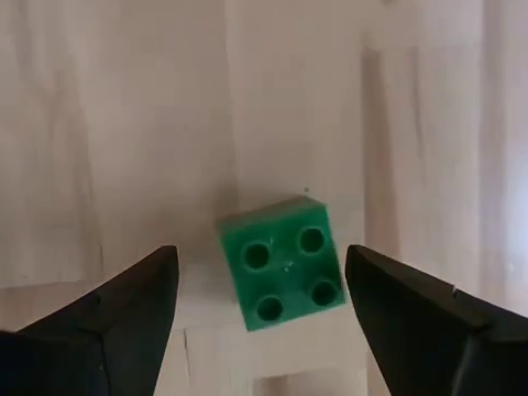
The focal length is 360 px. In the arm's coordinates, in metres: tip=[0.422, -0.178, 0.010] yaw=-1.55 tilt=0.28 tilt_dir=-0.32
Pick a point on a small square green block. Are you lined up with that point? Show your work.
Small square green block: at (284, 277)
Spot straight below the gripper: (268, 259)
Gap right in the picture: about 0.004 m
Gap up in the picture: about -0.003 m
Picture right, in the arm's axes = (cos(yaw), sin(yaw)) = (cos(-1.55), sin(-1.55)) = (0.021, -1.000)
Picture up, in the arm's axes = (-sin(yaw), cos(yaw)) = (1.000, 0.021)
Move = gap right * picture right + gap up * picture up = 0.004 * (0.021, -1.000) + (-0.003) * (1.000, 0.021) = (-0.003, -0.004) m
New position = tip + move = (0.422, -0.178) + (-0.003, -0.004) = (0.419, -0.182) m
Length of the move = sqrt((-0.003)^2 + (-0.004)^2) = 0.005 m
Lined up (within 0.02 m)? 0.005 < 0.02, so yes
